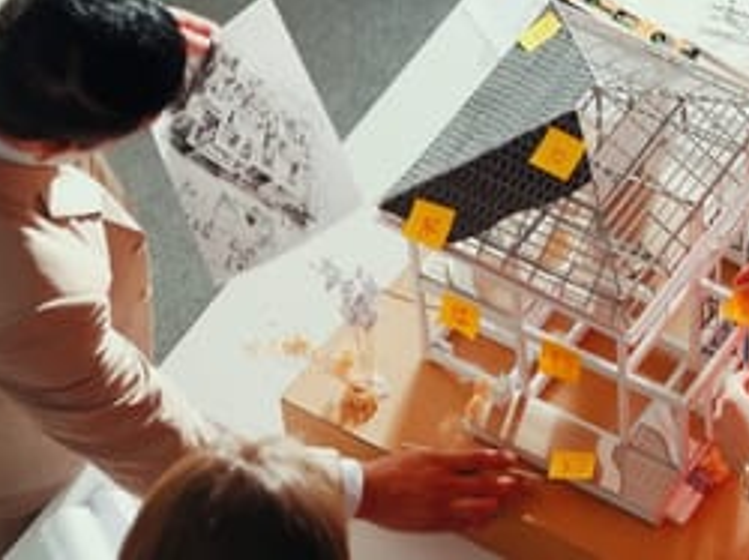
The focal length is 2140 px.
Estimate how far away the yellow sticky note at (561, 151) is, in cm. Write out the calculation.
Edge pixels: (537, 144), (579, 165)
Physical size ~ 4.7 cm
Size in pixels = sqrt((579 - 537)**2 + (165 - 144)**2) = 47 px
Depth = focal length * physical size / size in pixels = 2140 * 4.7 / 47 = 214.0 cm
